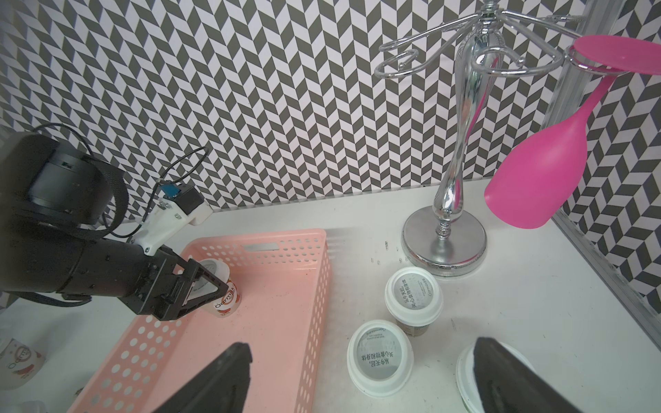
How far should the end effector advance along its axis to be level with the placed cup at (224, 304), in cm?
about 21cm
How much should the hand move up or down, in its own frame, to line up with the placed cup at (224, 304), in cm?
19cm down
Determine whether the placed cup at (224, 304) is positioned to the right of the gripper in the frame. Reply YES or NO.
NO
